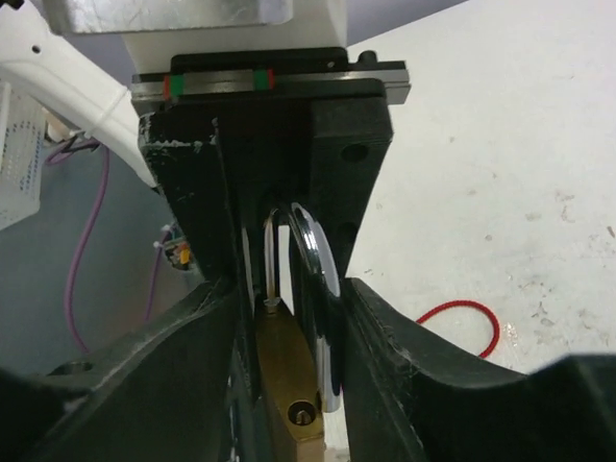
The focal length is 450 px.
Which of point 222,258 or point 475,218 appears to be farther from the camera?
point 475,218

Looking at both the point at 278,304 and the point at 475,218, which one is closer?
the point at 278,304

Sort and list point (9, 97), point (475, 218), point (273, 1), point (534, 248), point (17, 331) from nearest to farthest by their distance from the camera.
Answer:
point (273, 1), point (534, 248), point (475, 218), point (17, 331), point (9, 97)

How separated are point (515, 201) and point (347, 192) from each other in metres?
0.411

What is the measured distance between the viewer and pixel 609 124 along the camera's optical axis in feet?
1.627

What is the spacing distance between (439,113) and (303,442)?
51.9 cm

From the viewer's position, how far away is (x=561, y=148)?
0.500 metres

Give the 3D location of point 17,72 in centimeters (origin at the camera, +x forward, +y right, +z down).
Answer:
(36.7, -24.4, -13.3)

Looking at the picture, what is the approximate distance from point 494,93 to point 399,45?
0.541 feet

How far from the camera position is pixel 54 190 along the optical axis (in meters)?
0.748

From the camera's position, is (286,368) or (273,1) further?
(286,368)

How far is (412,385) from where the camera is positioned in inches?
1.62

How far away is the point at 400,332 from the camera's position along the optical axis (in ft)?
0.309

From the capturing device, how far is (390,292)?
0.488 metres

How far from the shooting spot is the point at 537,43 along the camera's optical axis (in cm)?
57.6

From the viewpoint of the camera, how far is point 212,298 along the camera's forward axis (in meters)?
0.122

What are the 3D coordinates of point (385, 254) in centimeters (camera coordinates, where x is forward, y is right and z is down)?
(50.9, 8.6, 2.7)

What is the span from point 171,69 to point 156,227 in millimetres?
543

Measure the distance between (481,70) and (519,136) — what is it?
4.57 inches

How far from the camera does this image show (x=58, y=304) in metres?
0.631

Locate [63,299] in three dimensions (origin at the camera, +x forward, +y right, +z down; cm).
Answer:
(63.2, -35.0, 9.8)

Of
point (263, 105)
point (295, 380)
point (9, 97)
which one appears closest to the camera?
point (263, 105)

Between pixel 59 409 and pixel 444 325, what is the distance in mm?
456
